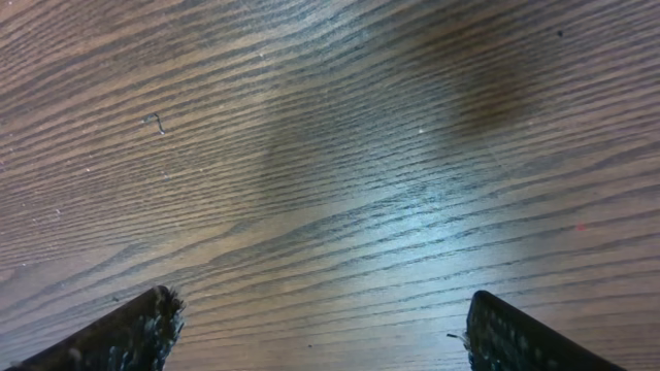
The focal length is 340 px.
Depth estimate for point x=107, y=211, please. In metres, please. 0.176 m.
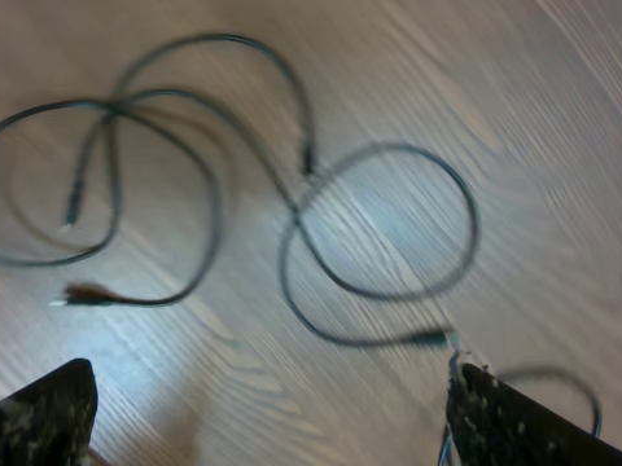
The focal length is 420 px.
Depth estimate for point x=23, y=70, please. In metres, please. 0.318 m.
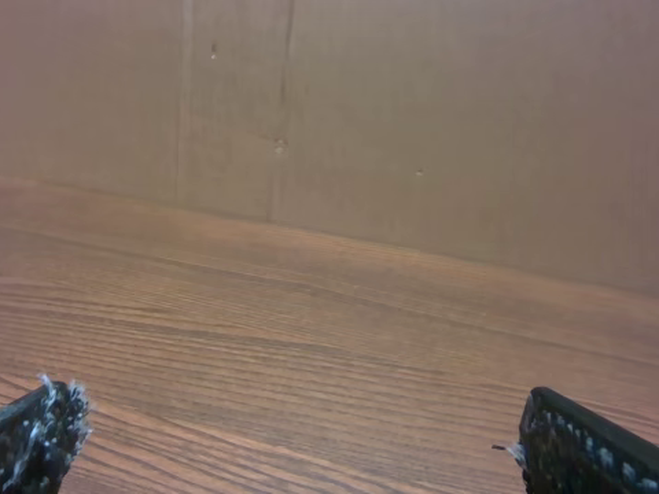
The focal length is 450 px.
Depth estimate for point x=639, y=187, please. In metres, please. 0.568 m.
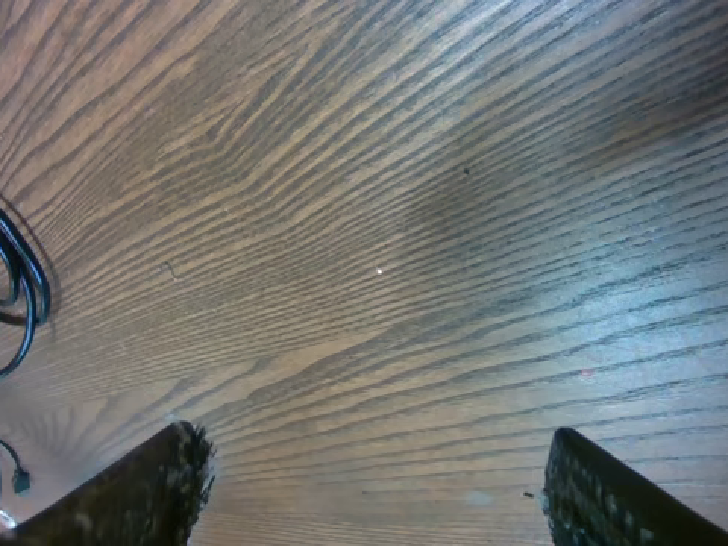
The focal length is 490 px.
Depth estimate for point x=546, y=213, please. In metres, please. 0.129 m.
